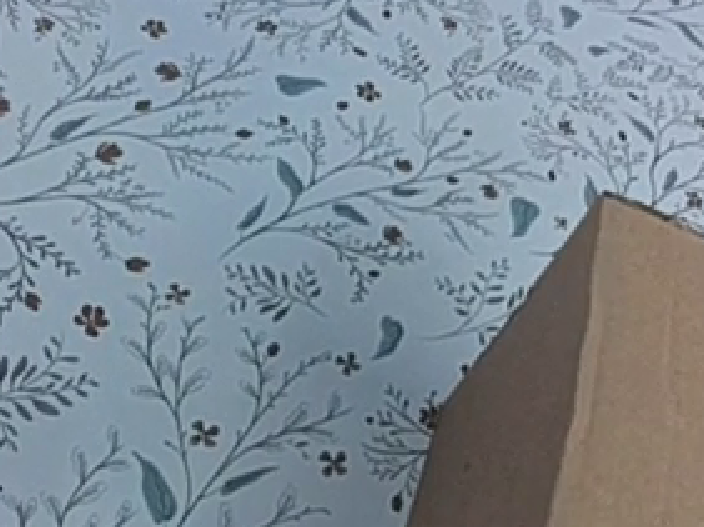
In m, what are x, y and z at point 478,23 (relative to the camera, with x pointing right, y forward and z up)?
(0.094, 0.610, 0.177)

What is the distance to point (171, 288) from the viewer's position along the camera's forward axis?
0.423m

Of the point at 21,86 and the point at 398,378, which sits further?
the point at 21,86

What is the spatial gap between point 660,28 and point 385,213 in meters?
0.360

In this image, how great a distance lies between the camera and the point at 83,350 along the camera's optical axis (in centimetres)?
39.2

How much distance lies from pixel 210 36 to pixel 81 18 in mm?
85

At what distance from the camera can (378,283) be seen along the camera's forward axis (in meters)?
0.459

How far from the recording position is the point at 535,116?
22.46 inches

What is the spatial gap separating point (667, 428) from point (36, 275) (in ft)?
1.005

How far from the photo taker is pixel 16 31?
0.489m

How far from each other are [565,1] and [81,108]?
1.321 ft

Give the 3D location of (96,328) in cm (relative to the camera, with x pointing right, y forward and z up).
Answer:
(-12.4, 40.0, -3.1)

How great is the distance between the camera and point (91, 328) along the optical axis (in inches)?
15.70

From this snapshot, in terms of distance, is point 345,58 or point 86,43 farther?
point 345,58

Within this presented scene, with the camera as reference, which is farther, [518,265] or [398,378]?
[518,265]

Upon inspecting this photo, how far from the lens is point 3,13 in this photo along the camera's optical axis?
0.495m

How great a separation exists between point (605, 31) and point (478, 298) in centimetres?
30.8

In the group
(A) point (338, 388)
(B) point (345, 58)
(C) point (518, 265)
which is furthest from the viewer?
(B) point (345, 58)

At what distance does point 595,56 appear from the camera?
0.631 meters

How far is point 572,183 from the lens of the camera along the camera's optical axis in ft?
1.786

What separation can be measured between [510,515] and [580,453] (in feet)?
0.111

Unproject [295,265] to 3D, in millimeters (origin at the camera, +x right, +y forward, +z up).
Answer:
(-30, 451, -1)

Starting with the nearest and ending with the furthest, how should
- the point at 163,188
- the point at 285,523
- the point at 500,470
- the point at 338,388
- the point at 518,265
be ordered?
the point at 500,470
the point at 285,523
the point at 338,388
the point at 163,188
the point at 518,265
